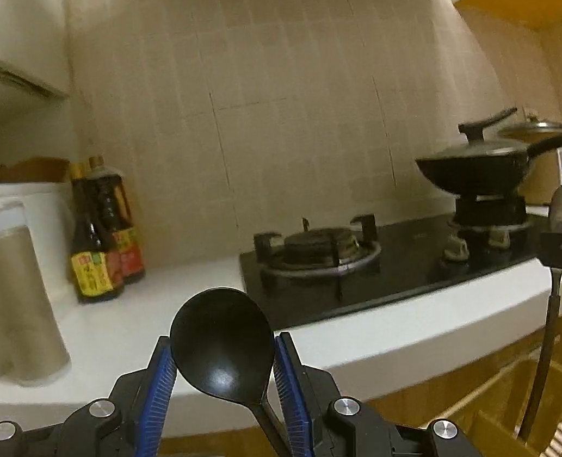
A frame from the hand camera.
Point (263,13) appears at a camera distance of 770mm.
Relative to the camera, point (296,230) sits at a depth of 850mm.
From the camera, point (326,209) is more distant than point (307,294) by 426mm.
Seen from the camera, point (213,267) lies at a depth of 674mm.
Along the camera's viewing axis, point (160,307) is 477mm out.
